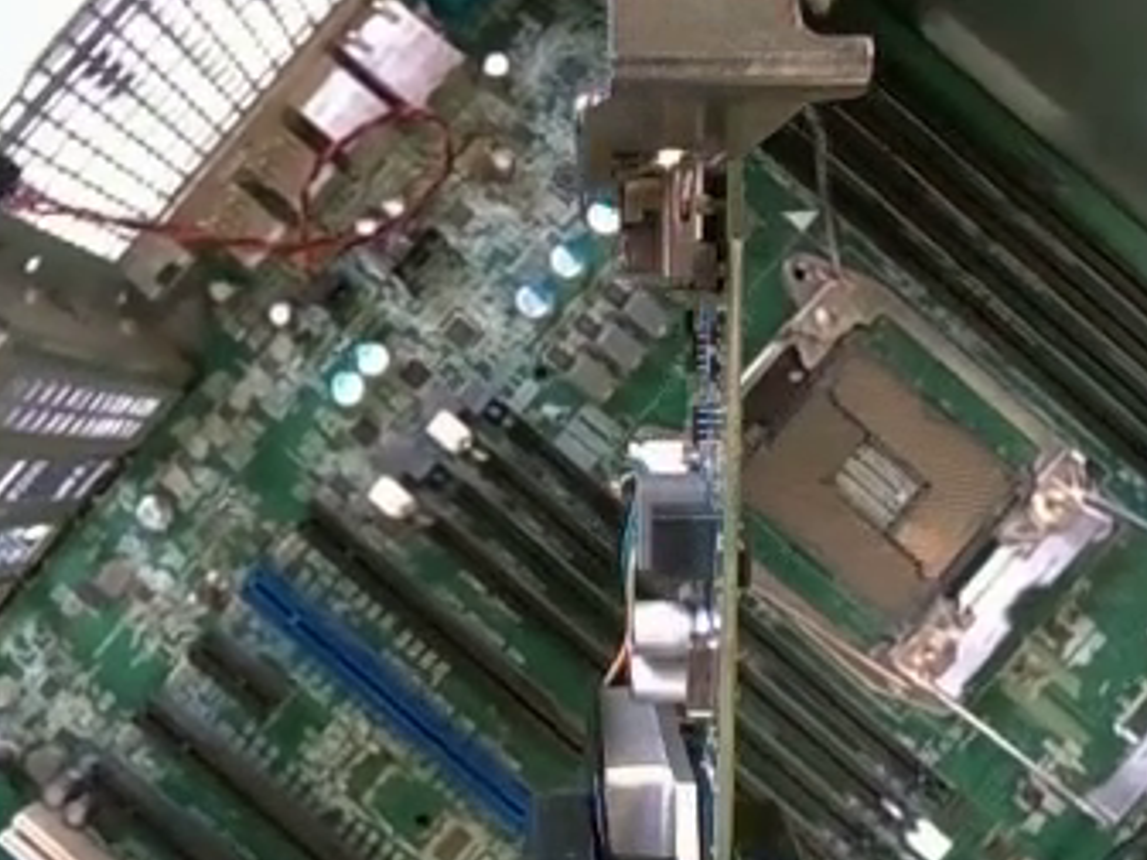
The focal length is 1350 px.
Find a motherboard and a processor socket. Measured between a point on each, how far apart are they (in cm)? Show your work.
Motherboard: at (1090, 578), depth ≈ 32.6 cm
Processor socket: at (865, 476), depth ≈ 32.6 cm
Difference across the image ≈ 6.1 cm
Depth difference = 32.6 - 32.6 = 0.0 cm
Total distance = √(difference across the image² + depth difference²) = √(6.1² + 0.0²) = 6.1 cm
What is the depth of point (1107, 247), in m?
0.324
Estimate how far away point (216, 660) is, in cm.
32.4
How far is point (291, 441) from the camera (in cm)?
33.1
